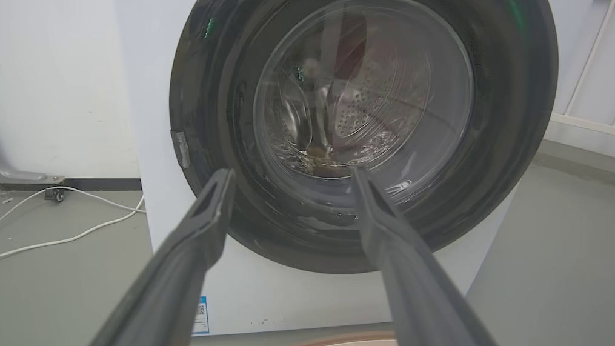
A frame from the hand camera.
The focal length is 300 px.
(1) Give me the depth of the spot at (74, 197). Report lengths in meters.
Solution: 1.015 meters or so.
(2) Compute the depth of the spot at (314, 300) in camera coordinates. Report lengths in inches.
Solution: About 23.3 inches from the camera.
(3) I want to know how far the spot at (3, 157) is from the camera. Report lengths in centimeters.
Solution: That's 92.6 centimeters.
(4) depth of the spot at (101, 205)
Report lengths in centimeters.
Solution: It's 99.1 centimeters away.
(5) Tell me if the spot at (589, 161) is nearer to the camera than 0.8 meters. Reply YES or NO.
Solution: NO
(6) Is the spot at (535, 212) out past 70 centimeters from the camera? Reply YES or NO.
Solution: YES
